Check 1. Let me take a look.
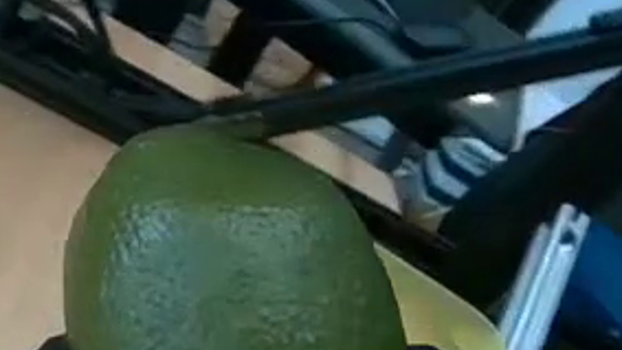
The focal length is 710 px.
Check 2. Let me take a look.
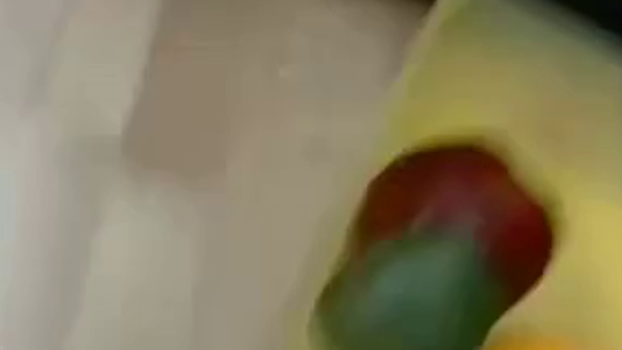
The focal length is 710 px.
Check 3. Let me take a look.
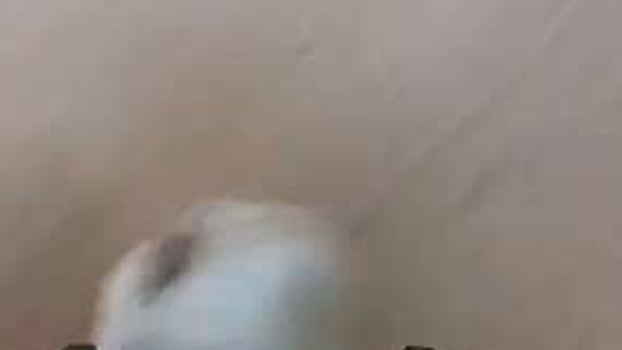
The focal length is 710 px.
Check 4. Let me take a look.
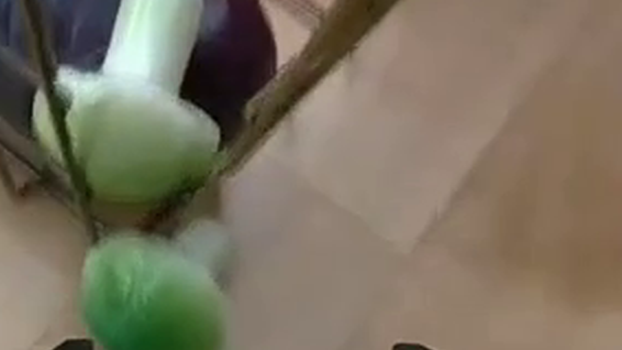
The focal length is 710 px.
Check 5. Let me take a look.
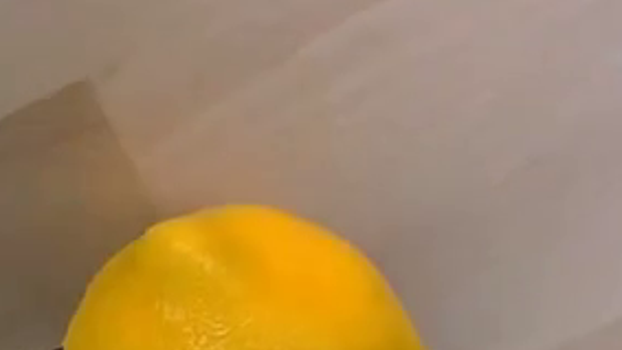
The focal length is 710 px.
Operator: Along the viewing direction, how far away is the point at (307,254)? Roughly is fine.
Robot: roughly 9cm
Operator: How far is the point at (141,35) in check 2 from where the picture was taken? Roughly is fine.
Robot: roughly 37cm
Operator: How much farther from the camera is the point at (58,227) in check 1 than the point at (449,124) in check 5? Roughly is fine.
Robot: 22cm
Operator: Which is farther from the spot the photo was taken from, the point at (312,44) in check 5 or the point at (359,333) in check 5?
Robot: the point at (312,44) in check 5
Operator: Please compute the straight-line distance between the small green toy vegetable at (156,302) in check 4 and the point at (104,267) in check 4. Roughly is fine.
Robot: roughly 1cm
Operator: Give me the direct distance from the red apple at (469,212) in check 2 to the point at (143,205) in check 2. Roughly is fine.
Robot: roughly 14cm
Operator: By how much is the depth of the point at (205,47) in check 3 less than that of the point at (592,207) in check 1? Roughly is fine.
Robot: 34cm
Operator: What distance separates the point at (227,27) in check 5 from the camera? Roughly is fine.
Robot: roughly 10cm
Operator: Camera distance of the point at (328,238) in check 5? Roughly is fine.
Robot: roughly 9cm
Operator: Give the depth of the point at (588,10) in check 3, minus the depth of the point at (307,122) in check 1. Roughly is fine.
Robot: -28cm
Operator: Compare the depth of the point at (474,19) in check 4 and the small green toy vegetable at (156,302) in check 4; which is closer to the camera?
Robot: the small green toy vegetable at (156,302) in check 4
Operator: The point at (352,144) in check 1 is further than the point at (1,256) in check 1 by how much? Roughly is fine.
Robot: roughly 37cm
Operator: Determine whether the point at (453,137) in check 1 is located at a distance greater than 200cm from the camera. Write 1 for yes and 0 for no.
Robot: 0
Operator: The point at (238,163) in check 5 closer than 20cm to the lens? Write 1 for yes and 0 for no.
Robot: 1
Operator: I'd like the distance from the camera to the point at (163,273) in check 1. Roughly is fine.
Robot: roughly 9cm
